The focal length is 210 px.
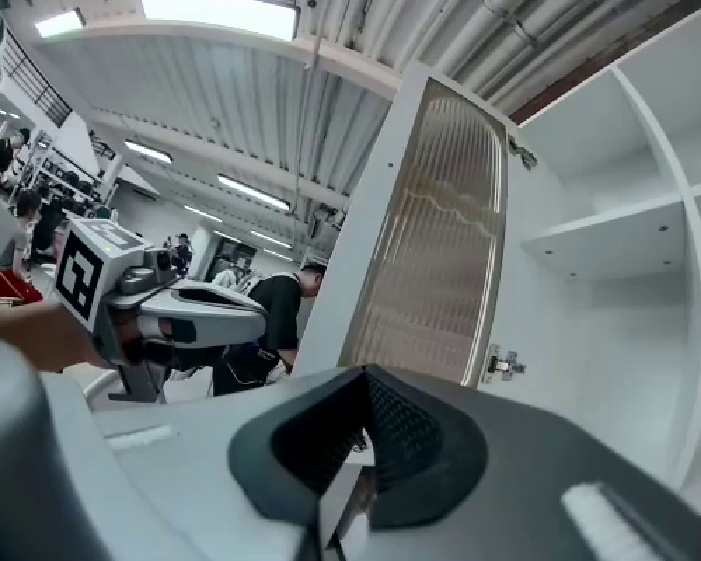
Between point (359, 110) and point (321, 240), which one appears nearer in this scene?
point (359, 110)

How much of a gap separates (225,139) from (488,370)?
3504mm

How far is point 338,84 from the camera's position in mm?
1292

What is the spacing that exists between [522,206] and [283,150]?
2.761m

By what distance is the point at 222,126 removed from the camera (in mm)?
2109

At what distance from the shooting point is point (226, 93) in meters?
1.553

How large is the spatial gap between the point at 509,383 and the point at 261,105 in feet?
8.678

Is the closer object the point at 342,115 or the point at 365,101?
the point at 365,101

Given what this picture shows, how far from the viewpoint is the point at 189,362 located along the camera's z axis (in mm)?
172

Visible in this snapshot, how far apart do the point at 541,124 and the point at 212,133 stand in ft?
11.403

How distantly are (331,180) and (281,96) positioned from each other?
131.8 centimetres

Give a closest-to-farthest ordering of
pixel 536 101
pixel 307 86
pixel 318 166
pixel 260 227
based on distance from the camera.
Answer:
pixel 536 101 → pixel 307 86 → pixel 318 166 → pixel 260 227

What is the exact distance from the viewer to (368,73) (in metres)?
0.962

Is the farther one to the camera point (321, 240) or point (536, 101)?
point (321, 240)

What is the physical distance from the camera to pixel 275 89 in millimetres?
1448

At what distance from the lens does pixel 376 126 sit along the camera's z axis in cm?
161.8

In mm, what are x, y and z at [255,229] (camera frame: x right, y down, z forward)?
(-1859, -978, 3943)

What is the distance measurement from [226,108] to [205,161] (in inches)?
50.06

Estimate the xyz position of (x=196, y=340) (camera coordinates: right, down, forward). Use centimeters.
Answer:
(-11.7, 4.6, 14.3)

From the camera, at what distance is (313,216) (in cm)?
360.2

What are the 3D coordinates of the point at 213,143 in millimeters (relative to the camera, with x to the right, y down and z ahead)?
(-2039, -1945, 2496)

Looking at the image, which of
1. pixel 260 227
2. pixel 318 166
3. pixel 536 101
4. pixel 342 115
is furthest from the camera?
pixel 260 227

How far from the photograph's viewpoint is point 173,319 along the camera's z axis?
133 mm
